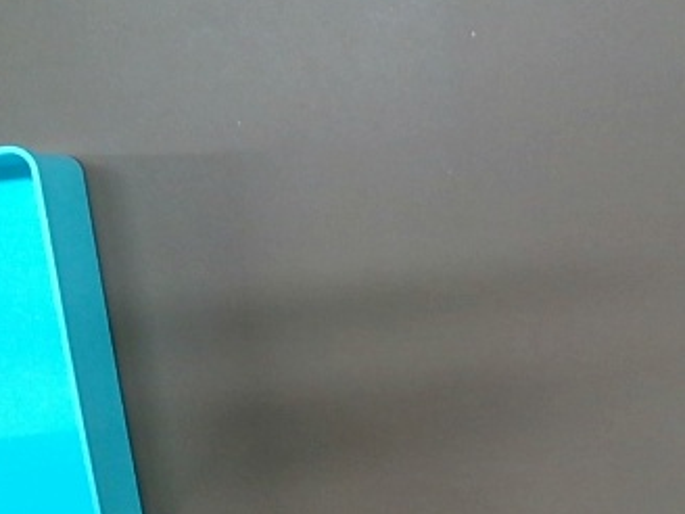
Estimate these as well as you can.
Question: Compute the depth of the spot at (669, 375) in camera coordinates.
Answer: Roughly 58cm from the viewpoint.

Question: Distance of the spot at (291, 418) from the lens?
Answer: Roughly 59cm.

Question: Depth estimate for the spot at (556, 24), please.
Answer: The spot at (556, 24) sits about 54cm away.

Question: The spot at (654, 291) from the spot at (683, 239), distance?
Answer: About 4cm apart.

